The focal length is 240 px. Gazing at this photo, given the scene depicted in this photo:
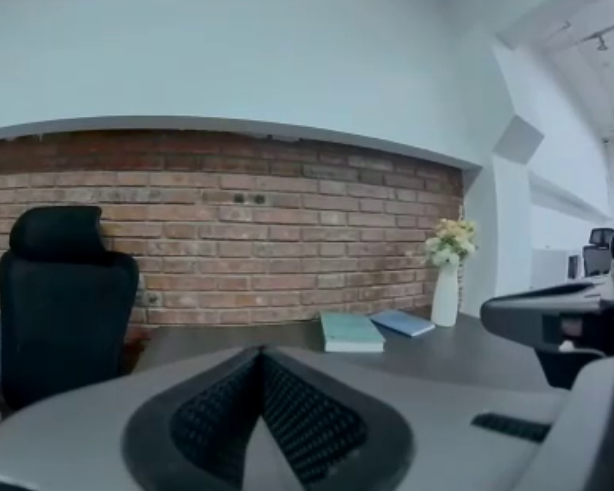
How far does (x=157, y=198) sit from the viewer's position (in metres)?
0.666

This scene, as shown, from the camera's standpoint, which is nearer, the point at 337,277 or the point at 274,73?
the point at 274,73

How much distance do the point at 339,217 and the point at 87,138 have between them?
965mm

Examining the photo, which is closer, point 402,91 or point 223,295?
point 223,295

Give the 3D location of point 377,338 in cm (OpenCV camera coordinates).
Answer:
(20.6, 26.3, 67.1)

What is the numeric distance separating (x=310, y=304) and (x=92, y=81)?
106.1cm

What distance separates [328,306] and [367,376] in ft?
2.758

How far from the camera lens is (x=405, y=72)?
0.862 meters

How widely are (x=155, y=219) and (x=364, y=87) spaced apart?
2.861ft

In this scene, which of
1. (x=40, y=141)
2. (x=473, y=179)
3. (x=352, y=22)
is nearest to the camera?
(x=40, y=141)

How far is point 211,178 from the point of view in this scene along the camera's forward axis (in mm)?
730

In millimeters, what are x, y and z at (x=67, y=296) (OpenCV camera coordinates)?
(-669, 162, 464)

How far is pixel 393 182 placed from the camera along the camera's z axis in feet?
3.292

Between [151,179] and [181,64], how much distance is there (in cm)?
38.7

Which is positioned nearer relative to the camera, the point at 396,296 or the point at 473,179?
the point at 396,296

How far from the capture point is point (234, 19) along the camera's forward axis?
1.951ft

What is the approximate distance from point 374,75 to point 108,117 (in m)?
0.939

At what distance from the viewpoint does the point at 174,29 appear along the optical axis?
20.63 inches

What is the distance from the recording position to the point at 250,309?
2.609 feet

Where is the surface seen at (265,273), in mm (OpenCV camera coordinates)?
(-142, 97, 810)

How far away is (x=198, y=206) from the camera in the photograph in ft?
2.358

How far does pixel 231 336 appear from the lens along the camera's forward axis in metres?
0.681

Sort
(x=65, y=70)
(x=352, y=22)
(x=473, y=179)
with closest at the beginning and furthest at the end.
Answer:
(x=65, y=70) < (x=352, y=22) < (x=473, y=179)
